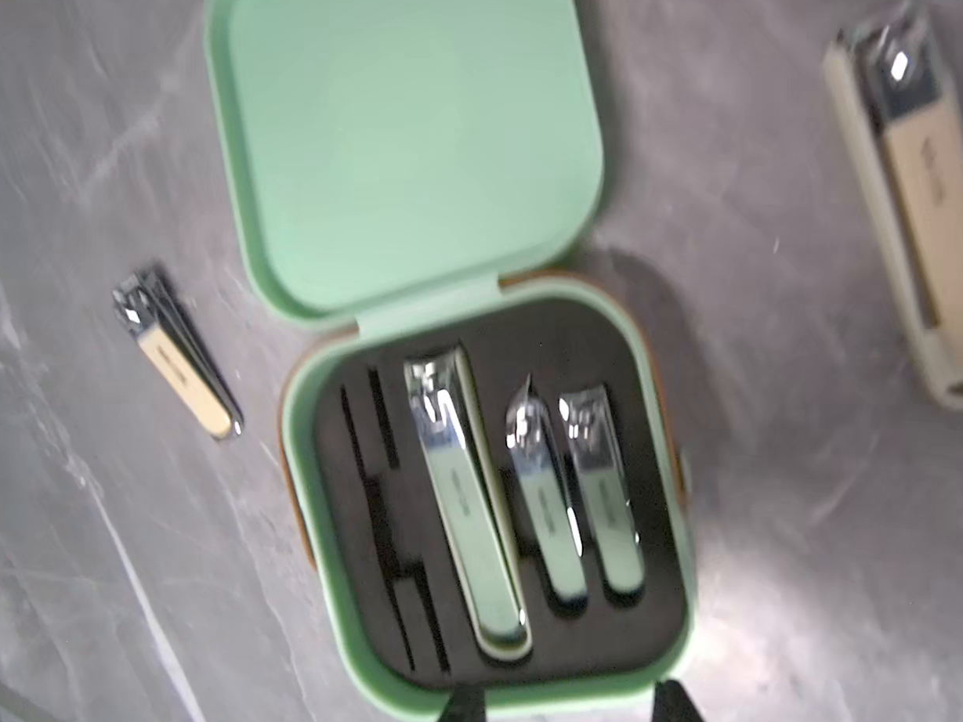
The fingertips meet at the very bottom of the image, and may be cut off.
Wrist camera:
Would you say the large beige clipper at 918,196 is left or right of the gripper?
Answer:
right
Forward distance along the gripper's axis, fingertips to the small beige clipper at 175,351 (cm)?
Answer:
around 10.0 cm
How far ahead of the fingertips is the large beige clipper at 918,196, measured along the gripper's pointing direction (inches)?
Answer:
around 2.6 in
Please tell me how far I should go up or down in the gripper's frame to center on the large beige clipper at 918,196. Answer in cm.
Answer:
7.6 cm up
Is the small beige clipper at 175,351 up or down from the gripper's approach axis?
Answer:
up
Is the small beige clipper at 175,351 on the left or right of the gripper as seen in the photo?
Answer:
left
